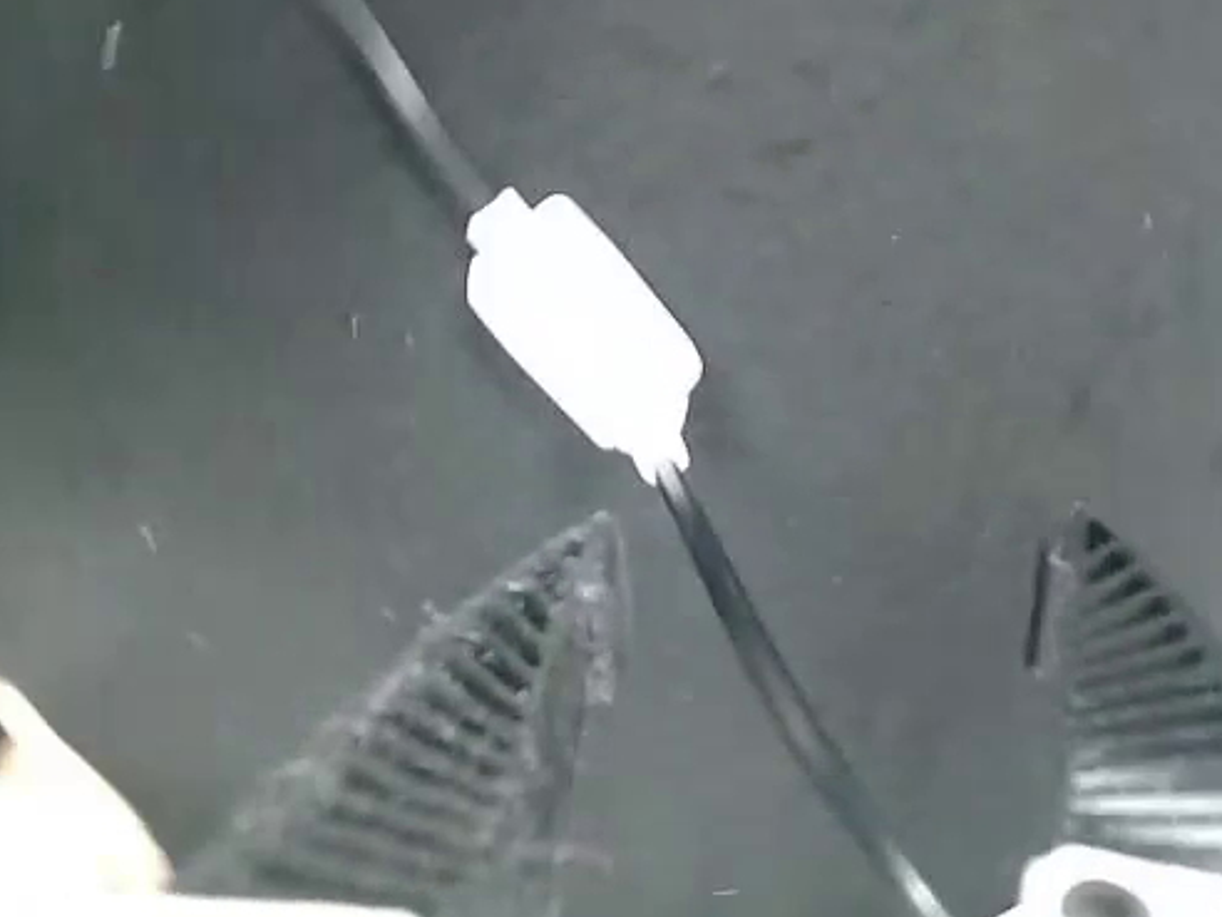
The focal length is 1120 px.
The corded connector near column 552, row 287 measures 34 mm across.
The longest side of the corded connector near column 552, row 287 is approximately 71 mm.
Relative to the camera, the corded connector near column 552, row 287 sits at a depth of 254 mm.
